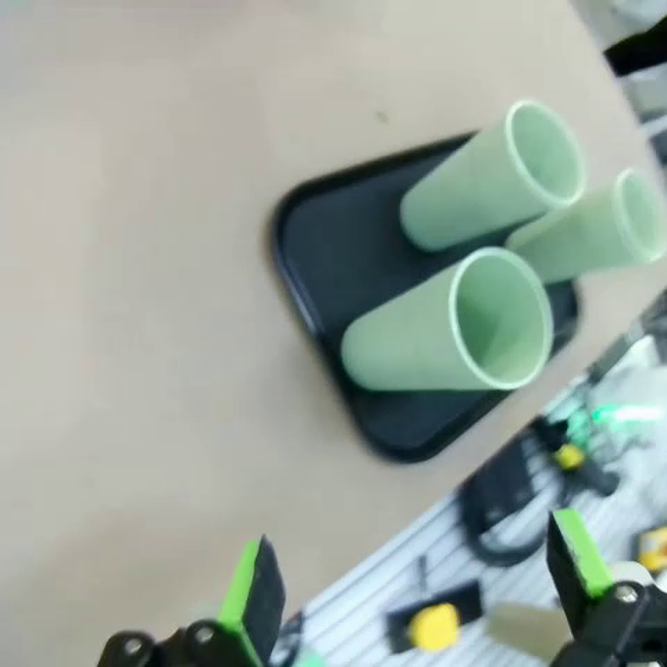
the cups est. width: 8.0 cm
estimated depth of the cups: 28.0 cm
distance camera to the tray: 41.9 cm
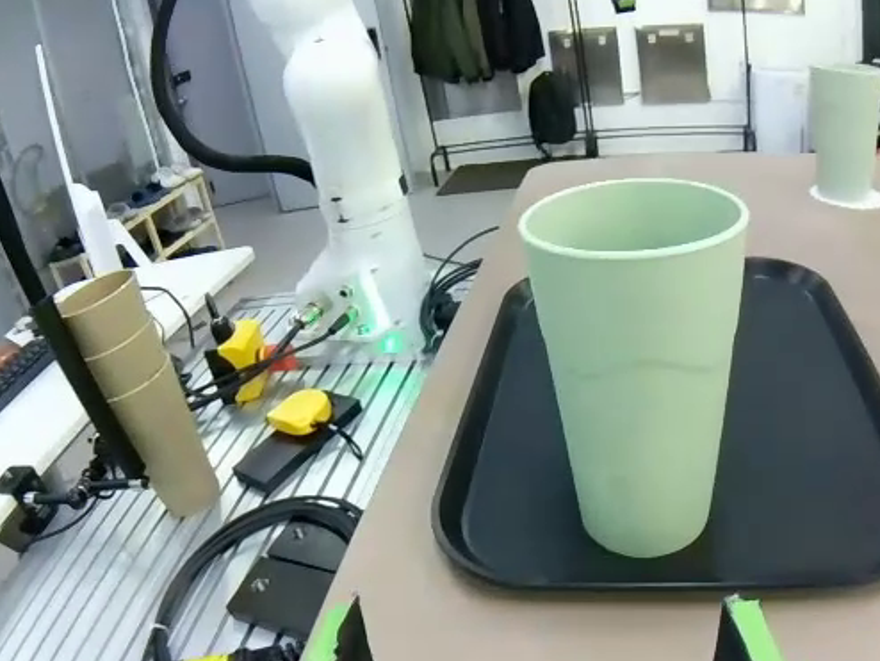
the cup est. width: 7.5 cm
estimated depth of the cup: 23.0 cm
